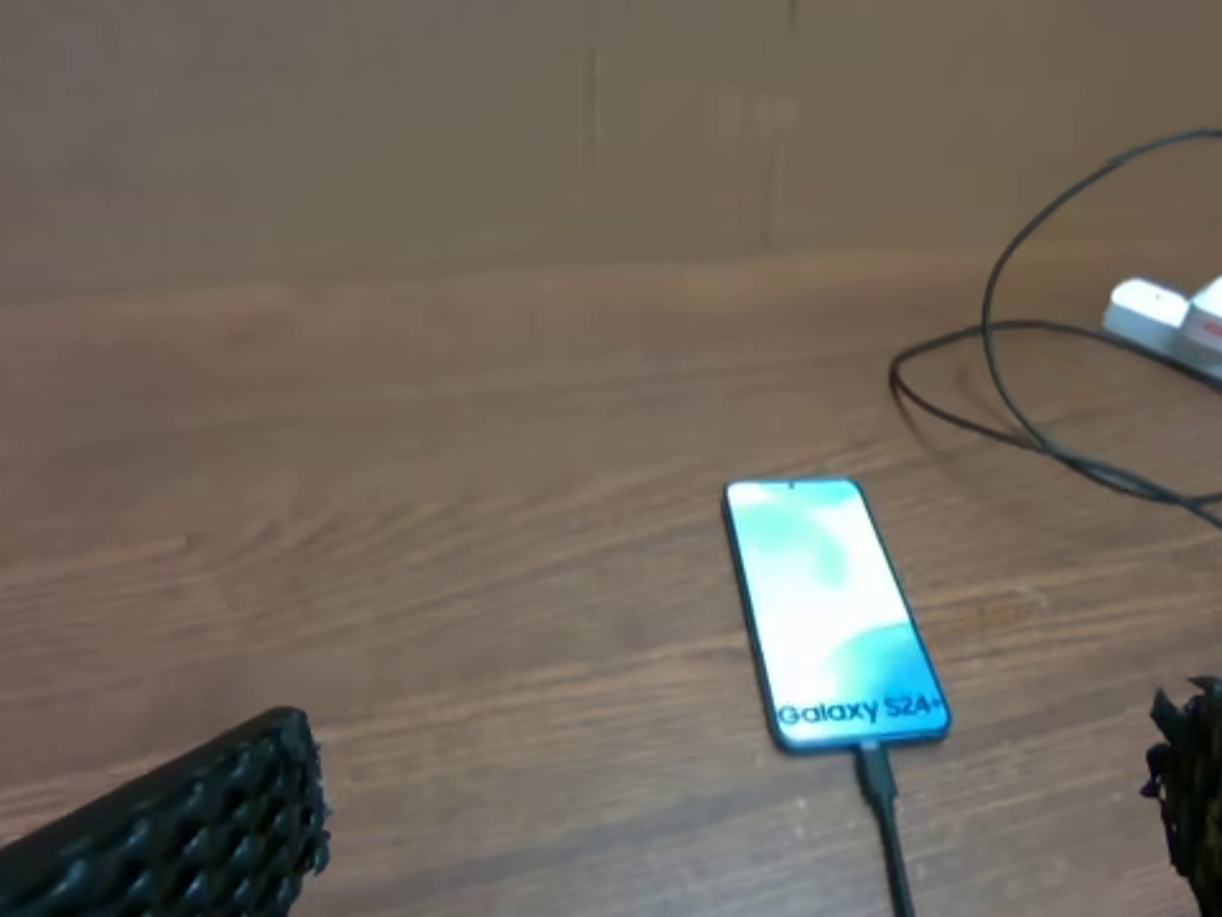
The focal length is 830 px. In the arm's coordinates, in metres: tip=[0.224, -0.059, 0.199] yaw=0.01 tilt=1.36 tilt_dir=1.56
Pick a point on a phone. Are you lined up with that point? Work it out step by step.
Phone: pixel (846, 666)
Going straight down, the gripper lands: below the picture
Error right in the picture: about 0.077 m
Error up in the picture: about 0.173 m
Picture right, in the arm's axes = (cos(yaw), sin(yaw)) = (cos(0.01), sin(0.01)) = (1.000, 0.010)
Picture up, in the arm's axes = (-sin(yaw), cos(yaw)) = (-0.010, 1.000)
Move = error right * picture right + error up * picture up = 0.077 * (1.000, 0.010) + 0.173 * (-0.010, 1.000) = (0.075, 0.174) m
Target = tip + move = (0.224, -0.059) + (0.075, 0.174) = (0.299, 0.115) m
Distance to move = sqrt(0.075^2 + 0.174^2) = 0.189 m
Lined up (within 0.02 m)? 0.189 >= 0.02, so no
